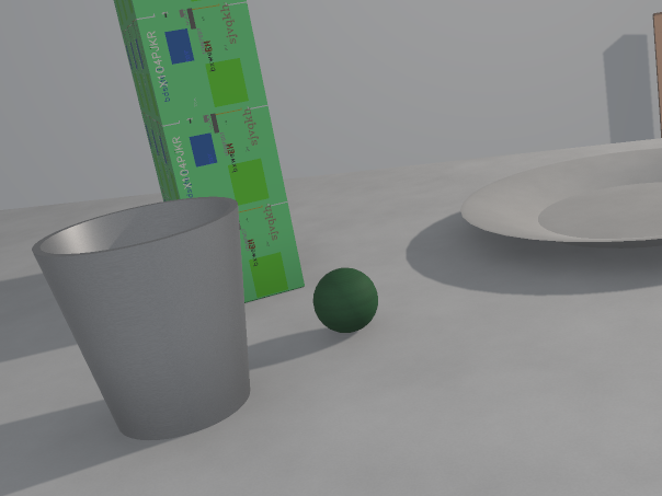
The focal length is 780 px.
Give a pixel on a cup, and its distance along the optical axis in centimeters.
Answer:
(157,311), 28.8 centimeters

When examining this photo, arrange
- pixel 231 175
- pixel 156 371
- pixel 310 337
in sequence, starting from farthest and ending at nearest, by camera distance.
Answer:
pixel 231 175 → pixel 310 337 → pixel 156 371

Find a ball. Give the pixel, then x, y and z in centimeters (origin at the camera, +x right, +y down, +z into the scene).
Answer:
(345, 300), at (0.7, 2.4, 36.2)

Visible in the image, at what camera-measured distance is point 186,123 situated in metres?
0.422

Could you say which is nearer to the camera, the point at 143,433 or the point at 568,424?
the point at 568,424

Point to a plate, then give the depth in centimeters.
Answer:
(654, 195), 49.5 centimeters

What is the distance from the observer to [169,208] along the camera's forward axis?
0.350 metres

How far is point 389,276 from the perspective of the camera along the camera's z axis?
450 millimetres

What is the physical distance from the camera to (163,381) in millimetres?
299

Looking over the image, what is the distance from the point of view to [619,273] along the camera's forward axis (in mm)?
387

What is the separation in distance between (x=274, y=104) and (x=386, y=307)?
8.545 ft

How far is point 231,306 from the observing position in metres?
0.309

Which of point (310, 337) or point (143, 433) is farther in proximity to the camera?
point (310, 337)

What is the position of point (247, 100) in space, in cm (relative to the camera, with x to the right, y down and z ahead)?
(-4.5, -8.0, 42.8)

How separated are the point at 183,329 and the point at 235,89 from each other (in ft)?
0.573

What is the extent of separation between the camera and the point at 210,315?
0.300 m

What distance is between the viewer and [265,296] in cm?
45.4

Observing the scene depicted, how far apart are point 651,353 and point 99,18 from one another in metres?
2.775

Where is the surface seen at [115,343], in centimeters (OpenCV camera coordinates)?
(-7.9, 3.5, 29.3)

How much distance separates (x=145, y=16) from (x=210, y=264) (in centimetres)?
17.3
